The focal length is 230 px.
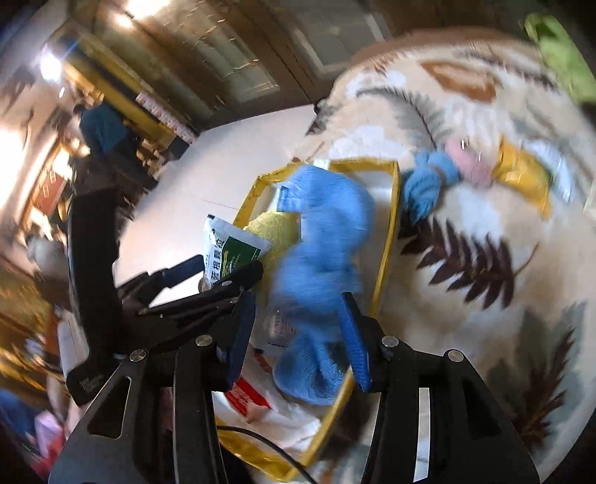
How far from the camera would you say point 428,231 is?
0.591 feet

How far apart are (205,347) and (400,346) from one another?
71mm

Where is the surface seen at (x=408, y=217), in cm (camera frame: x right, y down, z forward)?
(10.4, -2.4, 19.4)

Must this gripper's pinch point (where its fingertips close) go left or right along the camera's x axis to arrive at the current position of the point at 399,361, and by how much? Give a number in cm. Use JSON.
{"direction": "right", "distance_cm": 3.4}

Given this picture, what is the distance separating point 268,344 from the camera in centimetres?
18.2

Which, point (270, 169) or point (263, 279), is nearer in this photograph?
point (263, 279)

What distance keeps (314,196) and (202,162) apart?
1.792m

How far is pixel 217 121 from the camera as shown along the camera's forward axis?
1.874 m

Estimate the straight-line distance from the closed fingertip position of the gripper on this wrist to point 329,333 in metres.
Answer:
0.032

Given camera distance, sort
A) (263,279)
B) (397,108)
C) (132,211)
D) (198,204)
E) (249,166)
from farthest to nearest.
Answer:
(132,211), (198,204), (249,166), (397,108), (263,279)

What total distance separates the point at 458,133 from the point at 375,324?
9.43 inches

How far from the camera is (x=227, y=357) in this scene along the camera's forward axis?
2.82 inches

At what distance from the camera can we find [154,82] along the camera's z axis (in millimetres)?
1557

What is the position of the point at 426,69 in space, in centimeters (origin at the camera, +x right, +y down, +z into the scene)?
(21.1, -28.1, 24.4)

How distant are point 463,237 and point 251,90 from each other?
1.629 metres

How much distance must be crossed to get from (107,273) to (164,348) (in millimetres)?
45

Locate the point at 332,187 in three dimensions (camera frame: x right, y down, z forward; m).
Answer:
(0.028, -0.042, 0.170)

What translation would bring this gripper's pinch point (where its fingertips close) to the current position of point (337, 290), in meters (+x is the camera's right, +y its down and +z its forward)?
(0.024, -0.008, 0.007)

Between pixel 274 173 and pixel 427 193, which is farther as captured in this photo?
pixel 274 173

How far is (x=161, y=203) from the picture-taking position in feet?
6.057

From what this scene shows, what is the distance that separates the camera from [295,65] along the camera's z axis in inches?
38.32

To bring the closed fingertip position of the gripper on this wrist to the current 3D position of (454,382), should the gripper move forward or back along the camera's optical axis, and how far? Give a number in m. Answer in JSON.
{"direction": "back", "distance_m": 0.078}

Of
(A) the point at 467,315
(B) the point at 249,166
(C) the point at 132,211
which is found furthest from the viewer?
(C) the point at 132,211

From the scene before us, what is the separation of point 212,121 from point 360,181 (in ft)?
7.279

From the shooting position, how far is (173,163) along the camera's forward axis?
89.04 inches

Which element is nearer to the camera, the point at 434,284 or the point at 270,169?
the point at 434,284

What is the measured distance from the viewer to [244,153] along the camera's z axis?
1324mm
